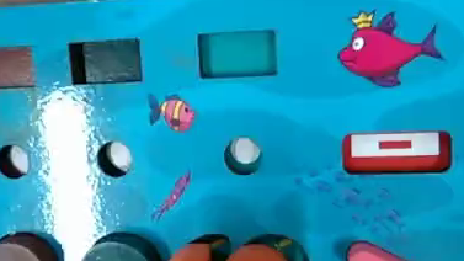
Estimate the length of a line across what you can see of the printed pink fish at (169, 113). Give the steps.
Physical span: about 1.5 cm
Endpoints: (150, 113), (195, 113)
Apparent span = 195 - 150 = 45 px
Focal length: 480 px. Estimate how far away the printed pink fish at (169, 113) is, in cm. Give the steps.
Depth = focal length * physical span / apparent span = 480 * 1.5 / 45 = 16.0 cm
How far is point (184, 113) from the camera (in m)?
0.158
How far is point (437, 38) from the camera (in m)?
0.144
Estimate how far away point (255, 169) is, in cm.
15.7
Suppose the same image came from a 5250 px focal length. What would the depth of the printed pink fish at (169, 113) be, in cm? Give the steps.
Depth = focal length * physical span / apparent span = 5250 * 1.5 / 45 = 175.0 cm
